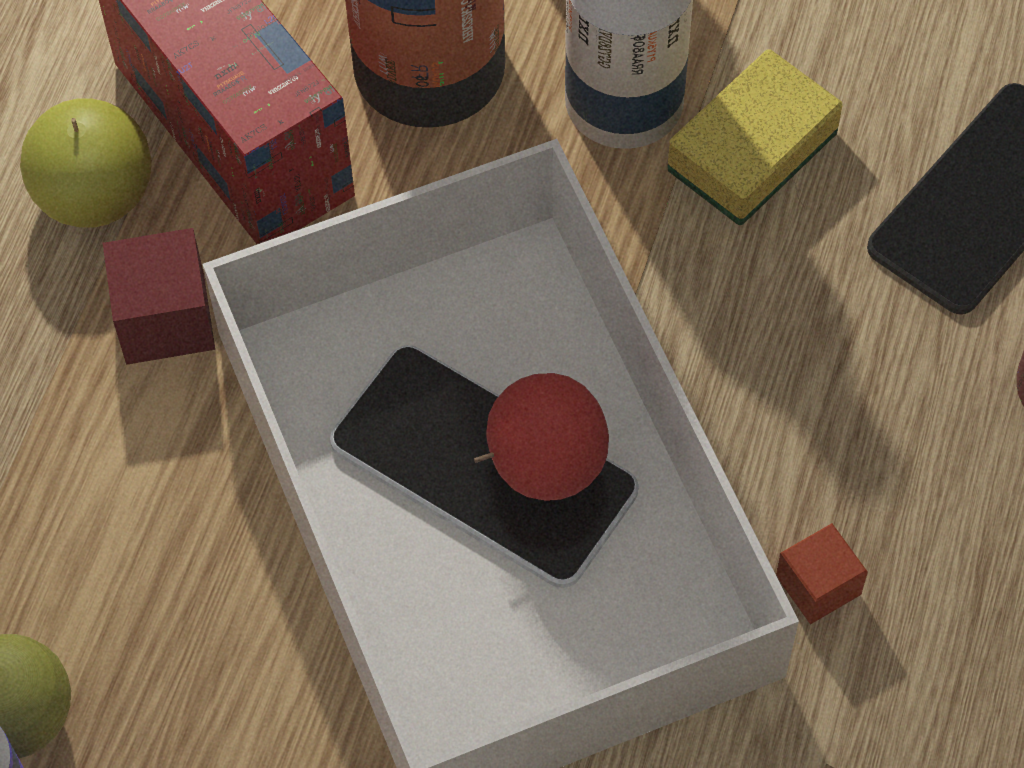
Q1. the depth at the sponge @ (754, 136) (metres)? Format: JSON
A1. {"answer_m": 1.41}

Q2. I'm checking: the phone @ (963, 211) further than 0.6 metres from the camera? Format: JSON
A2. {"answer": true}

Q3. Along the viewing direction, how far away is the block @ (158, 296) (metres)? Format: JSON
A3. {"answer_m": 1.35}

Q4. Does pixel (58, 24) appear closer to the camera than pixel (551, 754) in this picture? Format: JSON
A4. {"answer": false}

Q5. What's the depth to pixel (835, 643) (metres)? Format: JSON
A5. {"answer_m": 1.31}

